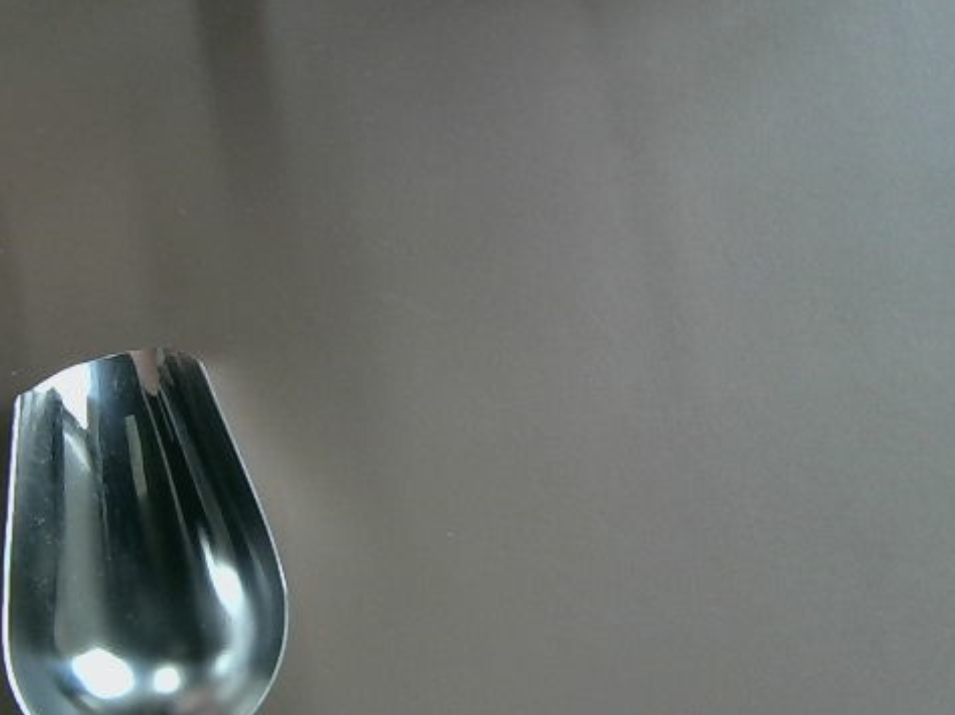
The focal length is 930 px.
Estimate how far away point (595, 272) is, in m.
0.358
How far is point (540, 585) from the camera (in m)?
0.354
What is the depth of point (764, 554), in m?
0.354
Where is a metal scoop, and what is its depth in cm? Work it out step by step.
Location: (144, 585)
Opposite edges: (3, 616), (285, 616)
Size in pixels = 285 − 3 = 282 px
True size ≈ 9.7 cm
Distance = focal length × true size ÷ size in pixels = 930 × 9.7 ÷ 282 = 32.0 cm
